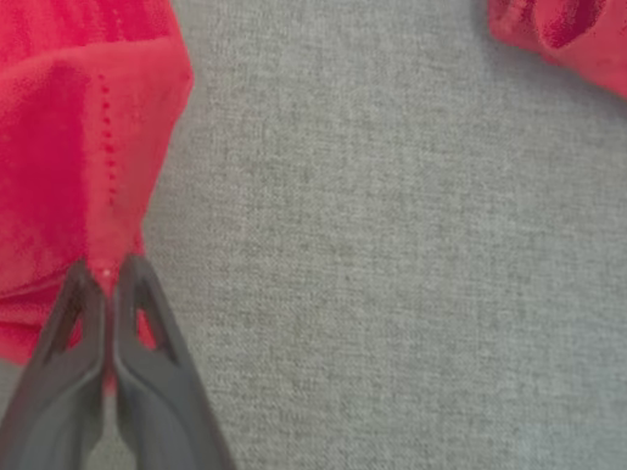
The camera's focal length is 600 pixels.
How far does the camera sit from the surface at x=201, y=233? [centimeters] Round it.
15 cm
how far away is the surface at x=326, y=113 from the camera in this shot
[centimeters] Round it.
17 cm
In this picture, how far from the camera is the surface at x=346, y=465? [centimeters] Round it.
15 cm
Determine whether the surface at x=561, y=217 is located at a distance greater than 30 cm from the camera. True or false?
False
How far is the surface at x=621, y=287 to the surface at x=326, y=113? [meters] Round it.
0.09 m
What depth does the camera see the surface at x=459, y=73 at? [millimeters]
190 mm
